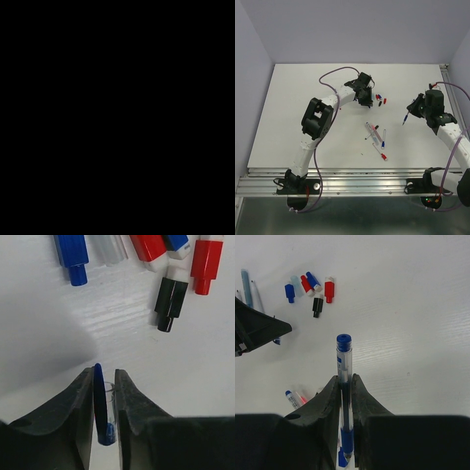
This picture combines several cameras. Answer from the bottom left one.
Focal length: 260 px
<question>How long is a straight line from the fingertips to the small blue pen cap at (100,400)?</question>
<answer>0.021 m</answer>
